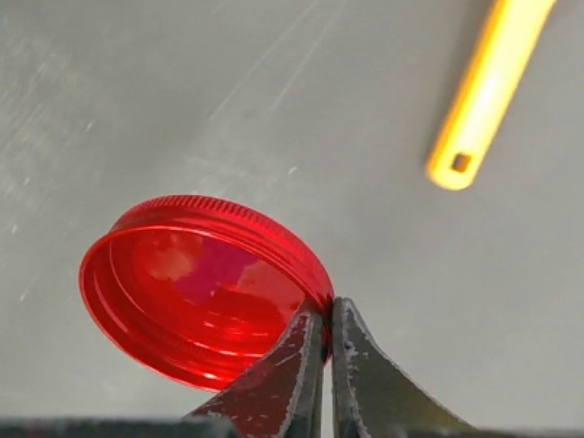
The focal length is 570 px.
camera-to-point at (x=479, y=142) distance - 29 centimetres
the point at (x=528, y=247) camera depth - 35 centimetres
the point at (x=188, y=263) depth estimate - 16 centimetres
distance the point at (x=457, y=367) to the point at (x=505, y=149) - 14 centimetres
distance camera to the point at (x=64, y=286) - 29 centimetres
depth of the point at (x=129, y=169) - 28 centimetres
